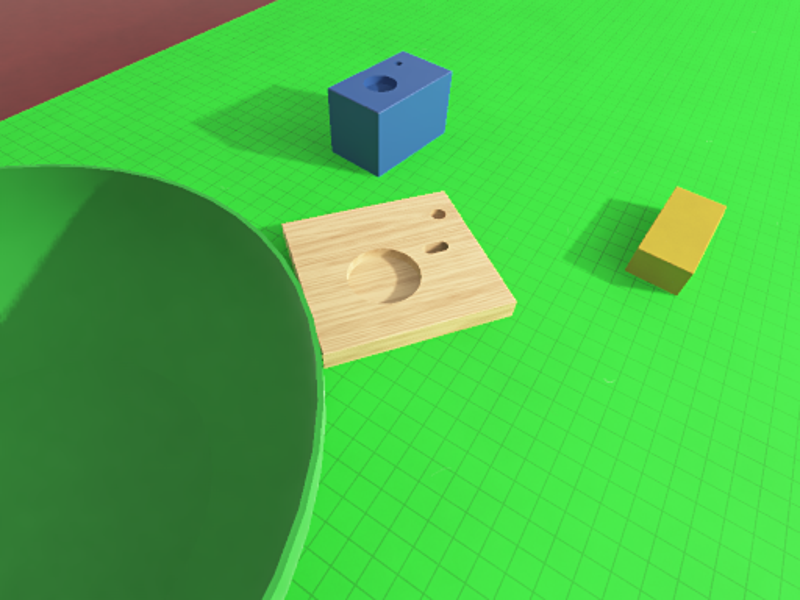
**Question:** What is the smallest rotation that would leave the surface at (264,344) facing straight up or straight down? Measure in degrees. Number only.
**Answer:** 51

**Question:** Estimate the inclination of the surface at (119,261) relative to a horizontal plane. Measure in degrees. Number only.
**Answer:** 51

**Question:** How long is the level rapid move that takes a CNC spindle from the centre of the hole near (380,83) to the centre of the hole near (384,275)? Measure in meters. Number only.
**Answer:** 0.13

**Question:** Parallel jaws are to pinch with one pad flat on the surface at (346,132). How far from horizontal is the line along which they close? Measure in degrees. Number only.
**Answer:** 0

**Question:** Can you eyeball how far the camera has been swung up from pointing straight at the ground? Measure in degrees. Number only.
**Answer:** 39

